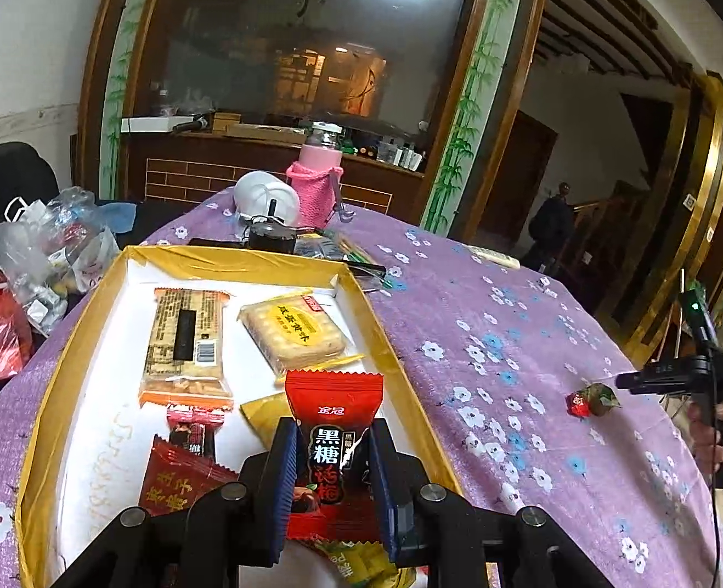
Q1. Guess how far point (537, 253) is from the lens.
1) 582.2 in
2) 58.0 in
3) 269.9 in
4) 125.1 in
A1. 4

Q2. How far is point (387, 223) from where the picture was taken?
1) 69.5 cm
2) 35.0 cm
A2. 1

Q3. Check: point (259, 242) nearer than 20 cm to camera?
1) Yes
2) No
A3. 2

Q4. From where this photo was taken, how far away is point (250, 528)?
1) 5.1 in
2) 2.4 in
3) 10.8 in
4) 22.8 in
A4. 2

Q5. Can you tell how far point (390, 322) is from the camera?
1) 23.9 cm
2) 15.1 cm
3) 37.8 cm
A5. 3

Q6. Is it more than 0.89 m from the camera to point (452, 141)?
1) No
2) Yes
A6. 2

